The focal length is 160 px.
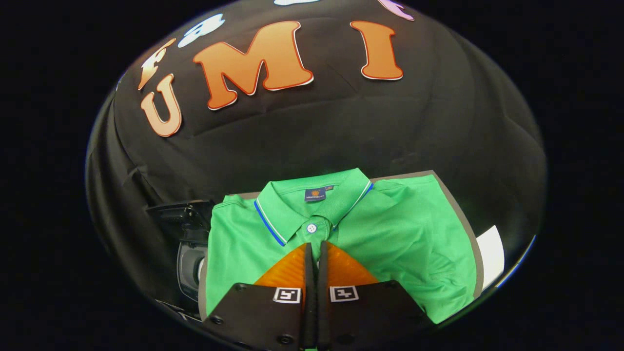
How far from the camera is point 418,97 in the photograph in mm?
458

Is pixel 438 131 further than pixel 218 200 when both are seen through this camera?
No

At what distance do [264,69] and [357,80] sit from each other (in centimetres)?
32.2

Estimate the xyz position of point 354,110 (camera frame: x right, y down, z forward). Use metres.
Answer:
(0.138, -0.284, 0.514)

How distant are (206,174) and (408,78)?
40.65 inches

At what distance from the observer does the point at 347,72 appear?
40.8cm

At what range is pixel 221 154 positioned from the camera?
1.920 ft

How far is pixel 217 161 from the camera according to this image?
604 mm

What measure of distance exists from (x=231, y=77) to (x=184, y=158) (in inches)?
19.90

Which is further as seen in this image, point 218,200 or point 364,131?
point 218,200

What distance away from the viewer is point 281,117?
51.5cm

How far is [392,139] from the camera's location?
600mm

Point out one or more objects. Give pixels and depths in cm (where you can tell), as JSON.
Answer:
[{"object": "green polo shirt", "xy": [390, 234]}, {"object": "black cloth wall", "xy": [316, 131], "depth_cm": 56.5}, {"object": "white sheet", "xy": [492, 254]}, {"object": "collar", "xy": [312, 207]}, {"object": "white button", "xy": [312, 227]}, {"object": "grey board", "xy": [464, 220]}]

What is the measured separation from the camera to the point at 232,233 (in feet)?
0.645

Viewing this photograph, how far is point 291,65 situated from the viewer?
37.9 centimetres

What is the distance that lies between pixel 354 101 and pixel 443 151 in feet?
1.958

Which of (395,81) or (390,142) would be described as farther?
(390,142)

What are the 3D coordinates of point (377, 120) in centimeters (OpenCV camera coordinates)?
(23.8, -25.7, 54.2)
